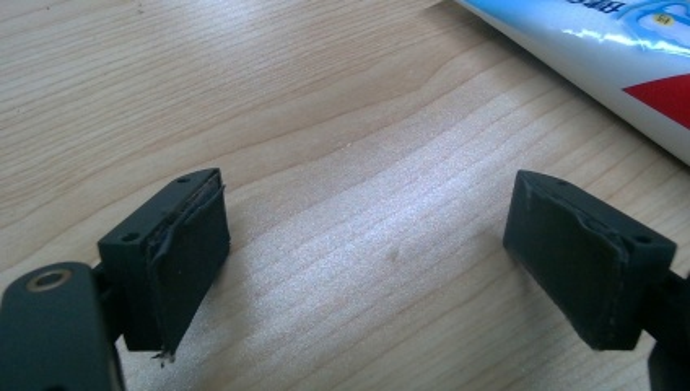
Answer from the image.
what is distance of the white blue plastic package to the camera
0.107 m
